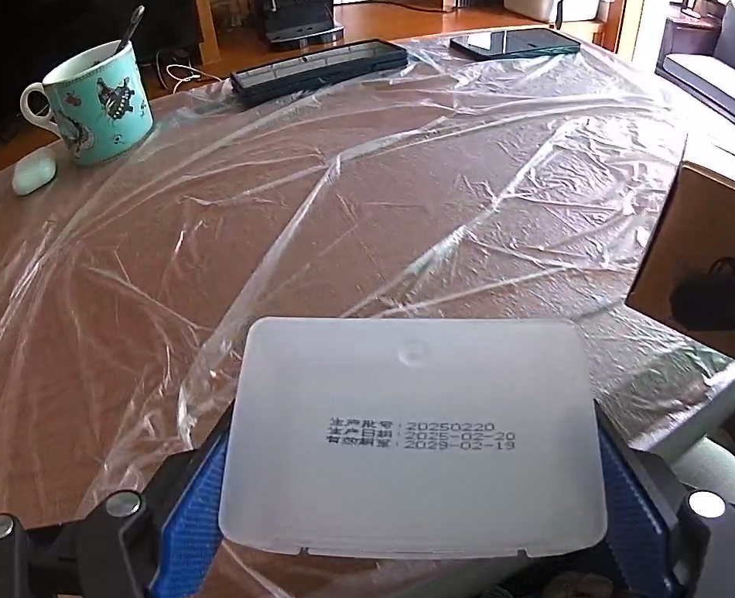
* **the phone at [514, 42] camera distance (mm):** 442
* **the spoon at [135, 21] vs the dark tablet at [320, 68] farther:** dark tablet
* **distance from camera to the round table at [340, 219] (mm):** 262
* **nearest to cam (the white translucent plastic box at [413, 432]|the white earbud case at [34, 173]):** white translucent plastic box
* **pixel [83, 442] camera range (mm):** 178
